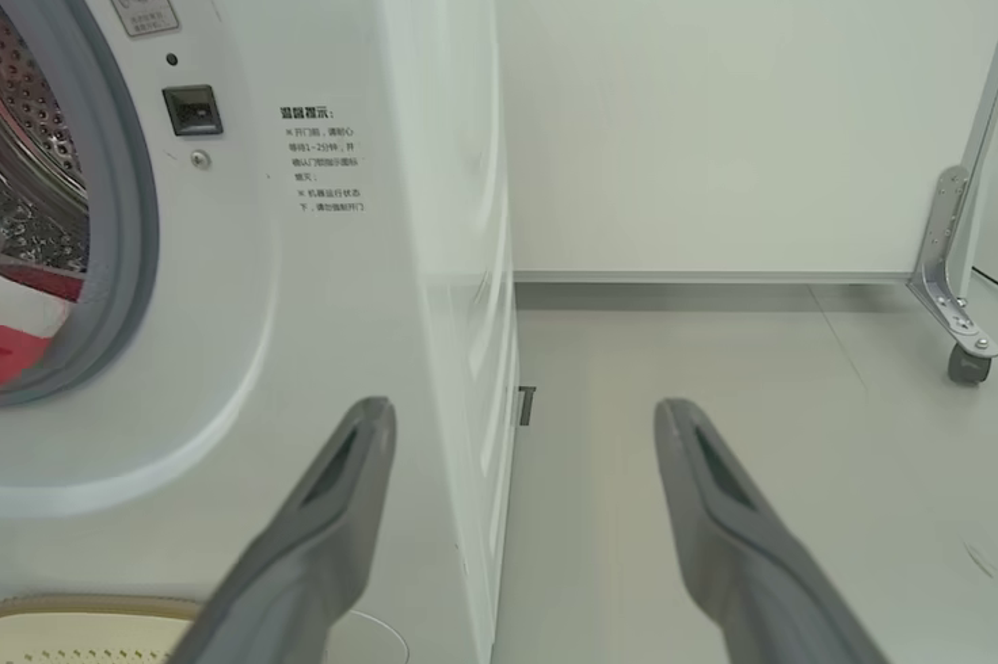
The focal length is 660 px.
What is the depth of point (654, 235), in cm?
92.5
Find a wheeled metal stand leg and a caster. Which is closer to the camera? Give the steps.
Wheeled metal stand leg: at (929, 281), depth ≈ 91.7 cm
Caster: at (966, 369), depth ≈ 81.9 cm
Comparison: 81.9 < 91.7
Closer: caster
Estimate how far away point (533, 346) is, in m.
0.993
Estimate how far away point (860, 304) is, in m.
1.027
